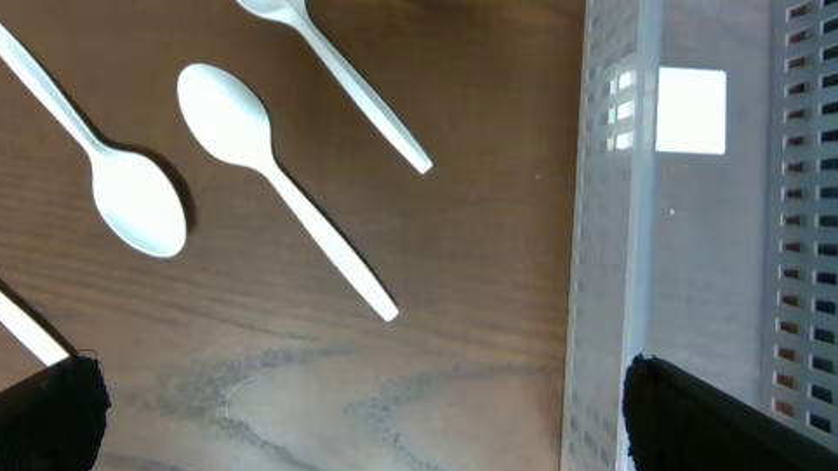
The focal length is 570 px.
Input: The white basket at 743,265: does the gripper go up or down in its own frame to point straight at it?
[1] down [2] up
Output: [1] down
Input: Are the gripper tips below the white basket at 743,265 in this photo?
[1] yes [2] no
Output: [1] yes
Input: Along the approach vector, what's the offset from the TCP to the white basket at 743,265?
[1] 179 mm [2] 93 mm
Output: [1] 179 mm
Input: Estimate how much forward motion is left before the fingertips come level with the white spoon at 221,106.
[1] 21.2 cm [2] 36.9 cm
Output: [1] 21.2 cm
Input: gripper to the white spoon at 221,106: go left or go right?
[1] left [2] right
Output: [1] left
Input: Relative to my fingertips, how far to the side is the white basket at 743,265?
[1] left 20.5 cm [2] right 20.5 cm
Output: [2] right 20.5 cm
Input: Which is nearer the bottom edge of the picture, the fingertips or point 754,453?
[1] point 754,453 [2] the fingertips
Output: [1] point 754,453
